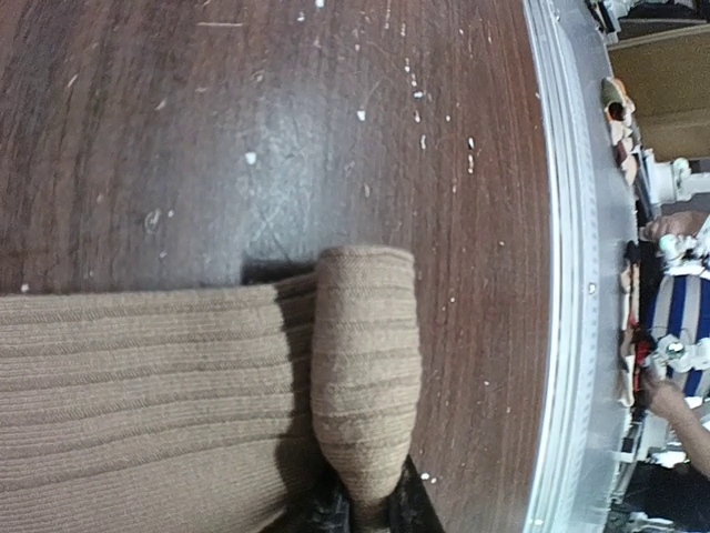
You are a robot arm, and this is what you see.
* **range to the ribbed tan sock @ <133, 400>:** 2 in.
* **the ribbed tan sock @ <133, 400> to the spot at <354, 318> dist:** 2 in.
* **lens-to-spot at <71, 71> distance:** 2 in.
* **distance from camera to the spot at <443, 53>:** 6 in.
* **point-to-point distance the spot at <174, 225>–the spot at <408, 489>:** 3 in.
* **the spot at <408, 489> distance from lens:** 3 in.
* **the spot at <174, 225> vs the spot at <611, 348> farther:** The spot at <611, 348>.
